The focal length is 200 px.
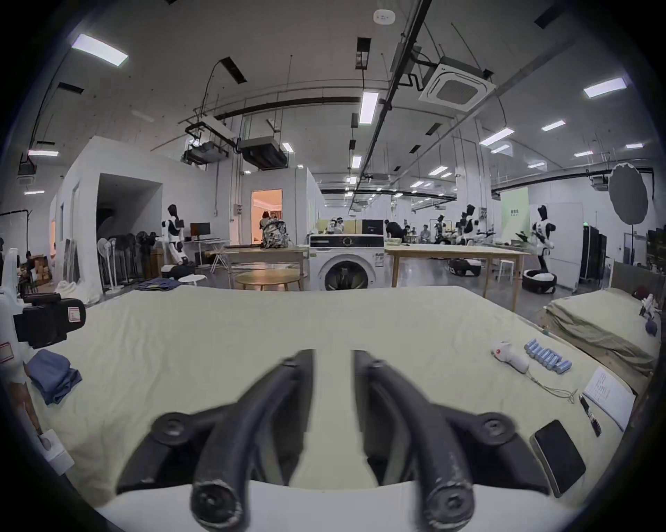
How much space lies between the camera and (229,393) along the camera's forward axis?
0.313 meters

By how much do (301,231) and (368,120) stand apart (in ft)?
13.124

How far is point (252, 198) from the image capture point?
6.238 m

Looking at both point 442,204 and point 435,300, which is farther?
point 442,204

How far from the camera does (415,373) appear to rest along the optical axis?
37.8 centimetres

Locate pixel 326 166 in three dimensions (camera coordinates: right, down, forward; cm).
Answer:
(-27.9, -461.2, 833.8)

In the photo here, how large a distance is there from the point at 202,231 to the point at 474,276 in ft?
23.228

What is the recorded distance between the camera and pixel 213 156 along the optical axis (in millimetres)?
4681

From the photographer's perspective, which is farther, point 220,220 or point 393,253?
point 220,220

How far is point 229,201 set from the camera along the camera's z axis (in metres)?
5.518

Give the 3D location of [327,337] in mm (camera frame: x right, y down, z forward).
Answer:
(-15, 213, 565)

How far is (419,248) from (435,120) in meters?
7.150

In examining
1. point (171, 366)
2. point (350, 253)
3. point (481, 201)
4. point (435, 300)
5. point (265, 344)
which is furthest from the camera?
point (481, 201)

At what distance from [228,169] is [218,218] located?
1.660 metres

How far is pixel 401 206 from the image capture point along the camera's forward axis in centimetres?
803.5

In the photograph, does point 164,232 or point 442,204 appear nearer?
point 164,232

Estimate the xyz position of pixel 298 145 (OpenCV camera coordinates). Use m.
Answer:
(-1.561, -5.499, 7.863)

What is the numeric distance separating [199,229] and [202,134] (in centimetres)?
279.3

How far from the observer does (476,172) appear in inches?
196.06

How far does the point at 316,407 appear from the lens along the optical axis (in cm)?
30.4

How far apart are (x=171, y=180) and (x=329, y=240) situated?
5229 mm

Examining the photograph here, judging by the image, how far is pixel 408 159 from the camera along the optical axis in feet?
26.416

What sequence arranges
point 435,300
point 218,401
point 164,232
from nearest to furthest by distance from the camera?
point 218,401 → point 435,300 → point 164,232
